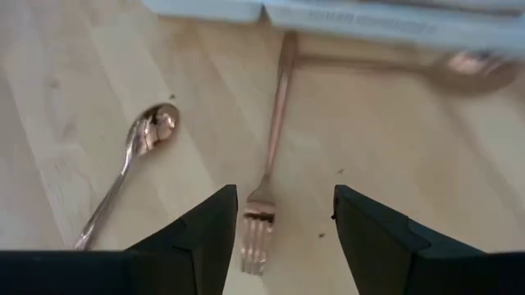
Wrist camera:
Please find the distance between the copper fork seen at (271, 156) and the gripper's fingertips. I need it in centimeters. 10.8 centimeters in a straight line.
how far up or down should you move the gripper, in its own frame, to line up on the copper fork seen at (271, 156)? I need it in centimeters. Shift 2.3 centimeters down.
